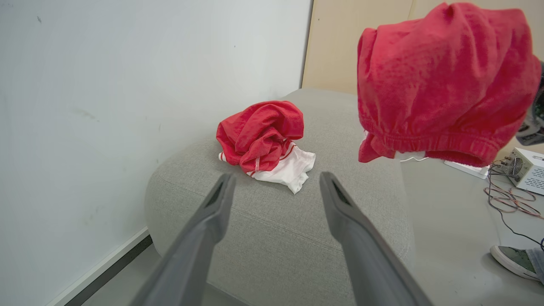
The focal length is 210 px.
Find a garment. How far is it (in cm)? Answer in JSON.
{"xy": [257, 133], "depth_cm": 38.8}
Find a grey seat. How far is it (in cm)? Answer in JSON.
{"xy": [278, 267], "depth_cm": 33.7}
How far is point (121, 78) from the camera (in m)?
0.44
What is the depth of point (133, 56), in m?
0.45
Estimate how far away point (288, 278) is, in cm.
33.5
